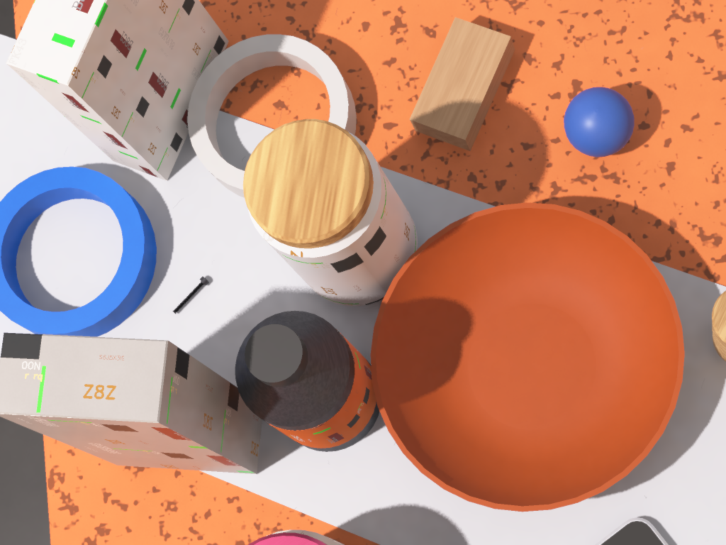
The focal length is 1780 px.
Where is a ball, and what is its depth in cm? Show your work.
Position in the image: (598, 122)
Edge pixels: (568, 106), (630, 137)
Span in pixels = √((630 − 568)² + (137 − 106)²) = 69 px
Real span ≈ 3.9 cm
Depth = focal length × real span ÷ span in pixels = 1780 × 3.9 ÷ 69 = 100.6 cm
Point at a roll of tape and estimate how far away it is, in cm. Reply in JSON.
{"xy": [127, 274], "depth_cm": 104.1}
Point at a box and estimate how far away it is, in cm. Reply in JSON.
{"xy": [127, 402], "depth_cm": 84.9}
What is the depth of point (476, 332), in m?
1.013
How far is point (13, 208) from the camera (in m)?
1.066
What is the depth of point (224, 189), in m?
1.068
